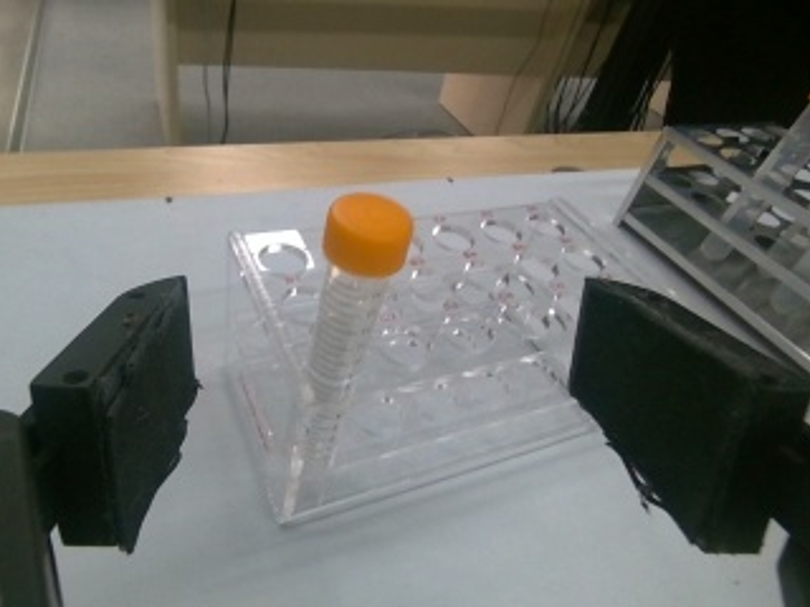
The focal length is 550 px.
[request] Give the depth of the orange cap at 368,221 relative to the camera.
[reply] 5.0 inches
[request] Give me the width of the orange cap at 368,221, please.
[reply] 0.7 inches
